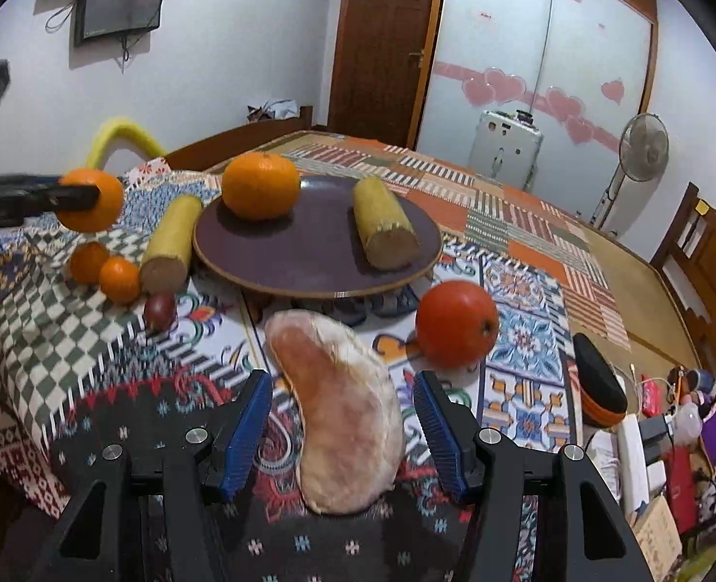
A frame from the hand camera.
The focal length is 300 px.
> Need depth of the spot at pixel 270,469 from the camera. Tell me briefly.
Depth: 0.11 metres.
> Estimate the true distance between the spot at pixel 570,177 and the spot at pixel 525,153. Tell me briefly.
I get 0.58 metres.
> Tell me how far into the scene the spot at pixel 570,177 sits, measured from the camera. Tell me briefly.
About 1.56 metres.
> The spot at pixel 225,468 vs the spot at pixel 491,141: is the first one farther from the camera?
nope
